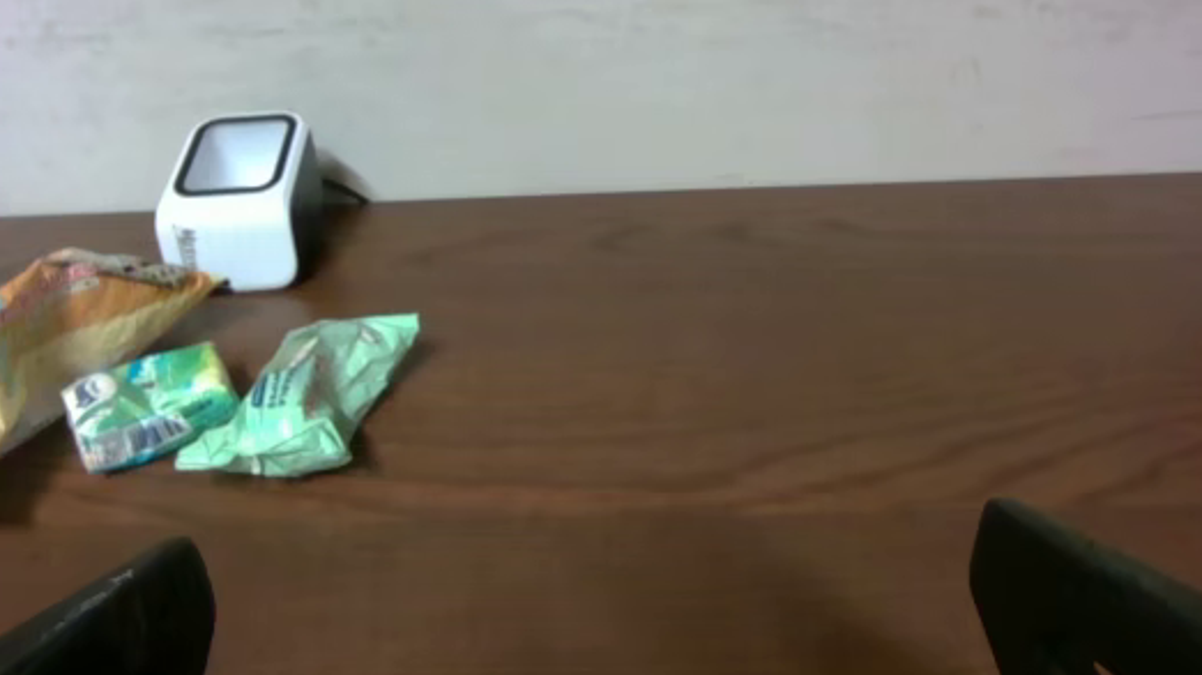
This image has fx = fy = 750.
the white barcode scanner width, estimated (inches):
4
